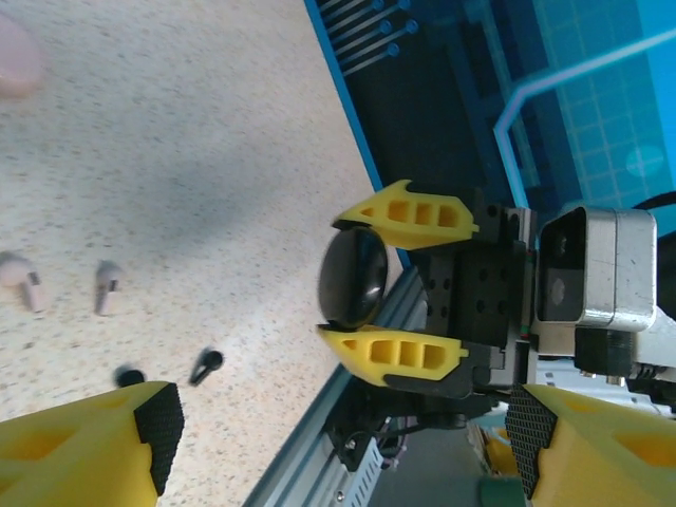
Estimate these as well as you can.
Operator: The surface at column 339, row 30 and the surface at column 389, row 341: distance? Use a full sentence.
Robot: The 3D distance between the surface at column 339, row 30 and the surface at column 389, row 341 comes to 649mm.
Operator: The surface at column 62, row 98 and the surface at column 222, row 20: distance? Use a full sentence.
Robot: The 3D distance between the surface at column 62, row 98 and the surface at column 222, row 20 comes to 233mm.
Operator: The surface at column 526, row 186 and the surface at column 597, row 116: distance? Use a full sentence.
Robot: The 3D distance between the surface at column 526, row 186 and the surface at column 597, row 116 comes to 134mm.
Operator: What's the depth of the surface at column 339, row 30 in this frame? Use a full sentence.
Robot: The estimated depth of the surface at column 339, row 30 from the camera is 686mm.
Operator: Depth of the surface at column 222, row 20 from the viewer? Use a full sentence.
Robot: The camera is separated from the surface at column 222, row 20 by 443mm.
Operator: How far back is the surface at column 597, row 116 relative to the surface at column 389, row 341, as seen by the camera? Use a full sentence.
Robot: Depth-wise, the surface at column 597, row 116 exceeds the surface at column 389, row 341 by 400mm.
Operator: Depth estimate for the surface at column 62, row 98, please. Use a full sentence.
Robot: The distance from the camera to the surface at column 62, row 98 is 274mm.
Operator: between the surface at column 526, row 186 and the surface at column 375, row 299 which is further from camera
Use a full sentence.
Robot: Measured from the camera, the farther of the surface at column 526, row 186 and the surface at column 375, row 299 is the surface at column 526, row 186.
